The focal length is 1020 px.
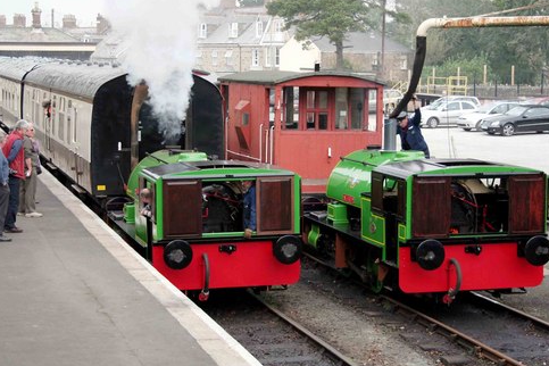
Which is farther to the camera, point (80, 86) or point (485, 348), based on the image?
point (80, 86)

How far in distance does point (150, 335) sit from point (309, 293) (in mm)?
5707

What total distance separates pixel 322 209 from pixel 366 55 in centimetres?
6277

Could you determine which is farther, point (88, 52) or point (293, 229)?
point (88, 52)

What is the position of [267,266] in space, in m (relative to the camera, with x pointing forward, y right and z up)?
(12.12, -0.08, -0.99)

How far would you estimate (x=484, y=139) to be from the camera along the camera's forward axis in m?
42.8

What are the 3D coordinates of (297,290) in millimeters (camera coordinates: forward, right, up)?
(14284, 318, -1500)

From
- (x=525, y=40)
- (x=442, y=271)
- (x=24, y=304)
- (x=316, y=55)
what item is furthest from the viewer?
(x=316, y=55)

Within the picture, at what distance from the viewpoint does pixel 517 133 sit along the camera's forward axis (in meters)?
45.5

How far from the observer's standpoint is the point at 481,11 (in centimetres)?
6954

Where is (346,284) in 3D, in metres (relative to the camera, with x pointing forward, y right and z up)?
(14.77, 1.04, -1.47)

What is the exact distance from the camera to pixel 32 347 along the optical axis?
8.20m

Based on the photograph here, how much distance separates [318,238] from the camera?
15.8 metres

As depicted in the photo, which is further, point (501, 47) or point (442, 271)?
point (501, 47)

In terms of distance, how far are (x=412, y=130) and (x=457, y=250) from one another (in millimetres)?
6077

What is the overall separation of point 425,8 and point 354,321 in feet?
218

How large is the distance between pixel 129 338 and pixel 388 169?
489cm

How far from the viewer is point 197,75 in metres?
15.8

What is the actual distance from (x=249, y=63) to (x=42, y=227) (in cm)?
6609

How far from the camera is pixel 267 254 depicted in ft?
39.6

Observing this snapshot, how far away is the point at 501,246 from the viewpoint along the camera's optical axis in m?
12.1

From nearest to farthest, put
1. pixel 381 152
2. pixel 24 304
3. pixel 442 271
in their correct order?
pixel 24 304
pixel 442 271
pixel 381 152

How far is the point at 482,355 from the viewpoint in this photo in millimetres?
10751
